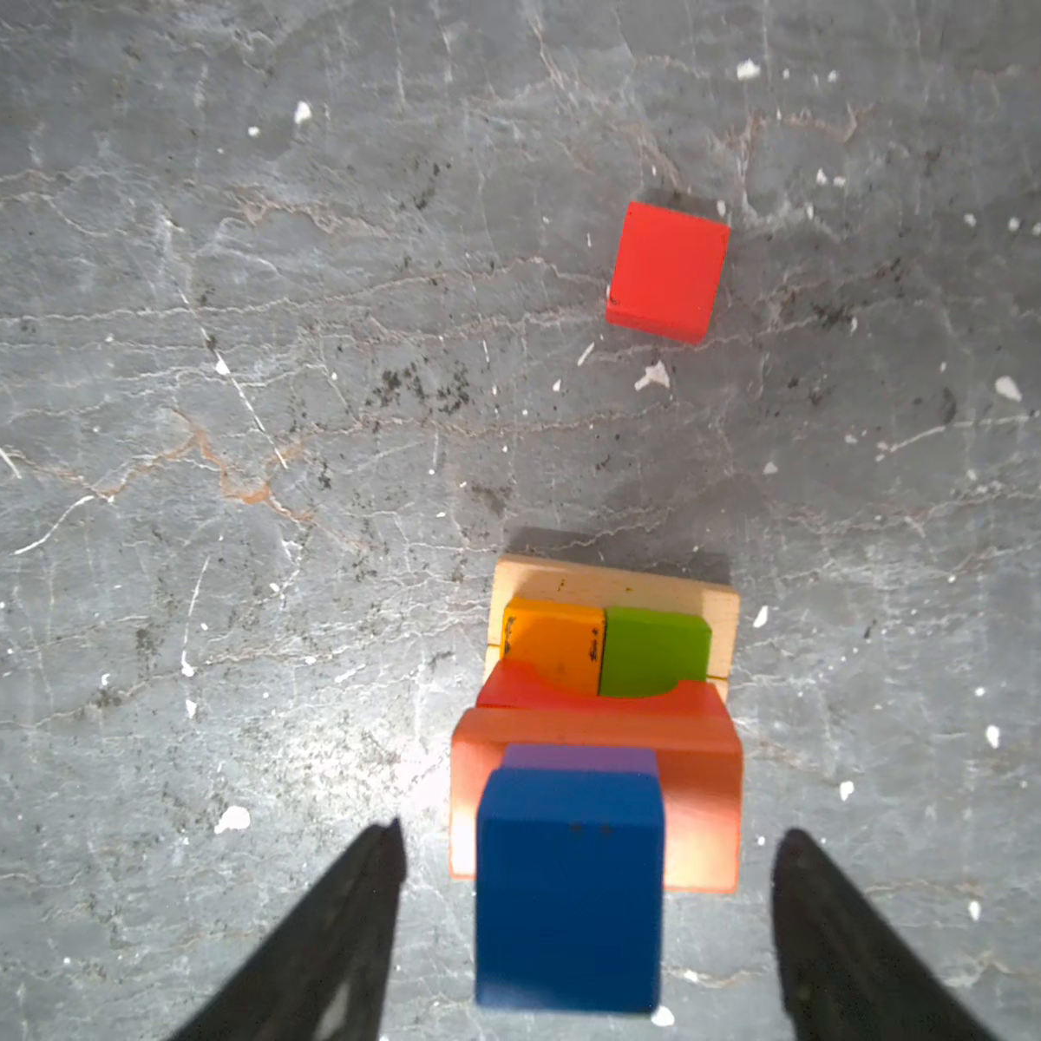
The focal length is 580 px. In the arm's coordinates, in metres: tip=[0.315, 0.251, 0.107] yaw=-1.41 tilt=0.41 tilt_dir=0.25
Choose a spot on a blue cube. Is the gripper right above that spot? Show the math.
Blue cube: at (571, 891)
Spot straight below the gripper: (579, 855)
Offset right in the image ~ -0.001 m
Offset up in the image ~ -0.002 m
Image right, in the arm's axes = (cos(yaw), sin(yaw)) = (cos(-1.41), sin(-1.41)) = (0.160, -0.987)
Image up, in the arm's axes = (-sin(yaw), cos(yaw)) = (0.987, 0.160)
Move = offset right * image right + offset up * image up = -0.001 * (0.160, -0.987) + (-0.002) * (0.987, 0.160) = (-0.002, 0.001) m
Target = tip + move = (0.315, 0.251) + (-0.002, 0.001) = (0.313, 0.252) m
Distance to move = sqrt((-0.002)**2 + 0.001**2) = 0.002 m
Lined up (within 0.02 m)? 0.002 < 0.02, so yes
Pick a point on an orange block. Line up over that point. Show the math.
Orange block: at (556, 644)
Spot straight below the gripper: (579, 855)
Offset right in the image ~ -0.009 m
Offset up in the image ~ 0.015 m
Image right, in the arm's axes = (cos(yaw), sin(yaw)) = (cos(-1.41), sin(-1.41)) = (0.160, -0.987)
Image up, in the arm's axes = (-sin(yaw), cos(yaw)) = (0.987, 0.160)
Move = offset right * image right + offset up * image up = -0.009 * (0.160, -0.987) + 0.015 * (0.987, 0.160) = (0.013, 0.011) m
Target = tip + move = (0.315, 0.251) + (0.013, 0.011) = (0.328, 0.262) m
Distance to move = sqrt(0.013**2 + 0.011**2) = 0.017 m
Already lined up (within 0.02 m)? 0.017 < 0.02, so yes
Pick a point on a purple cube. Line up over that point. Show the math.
Purple cube: at (578, 758)
Spot straight below the gripper: (579, 855)
Offset right in the image ~ -0.001 m
Offset up in the image ~ 0.008 m
Image right, in the arm's axes = (cos(yaw), sin(yaw)) = (cos(-1.41), sin(-1.41)) = (0.160, -0.987)
Image up, in the arm's axes = (-sin(yaw), cos(yaw)) = (0.987, 0.160)
Move = offset right * image right + offset up * image up = -0.001 * (0.160, -0.987) + 0.008 * (0.987, 0.160) = (0.008, 0.002) m
Target = tip + move = (0.315, 0.251) + (0.008, 0.002) = (0.323, 0.253) m
Distance to move = sqrt(0.008**2 + 0.002**2) = 0.008 m
Already lined up (within 0.02 m)? 0.008 < 0.02, so yes
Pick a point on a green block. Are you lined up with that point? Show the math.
Green block: at (656, 647)
Spot straight below the gripper: (579, 855)
Offset right in the image ~ 0.019 m
Offset up in the image ~ 0.014 m
Image right, in the arm's axes = (cos(yaw), sin(yaw)) = (cos(-1.41), sin(-1.41)) = (0.160, -0.987)
Image up, in the arm's axes = (-sin(yaw), cos(yaw)) = (0.987, 0.160)
Move = offset right * image right + offset up * image up = 0.019 * (0.160, -0.987) + 0.014 * (0.987, 0.160) = (0.017, -0.017) m
Target = tip + move = (0.315, 0.251) + (0.017, -0.017) = (0.332, 0.234) m
Distance to move = sqrt(0.017**2 + (-0.017)**2) = 0.024 m
Lined up (within 0.02 m)? 0.024 >= 0.02, so no
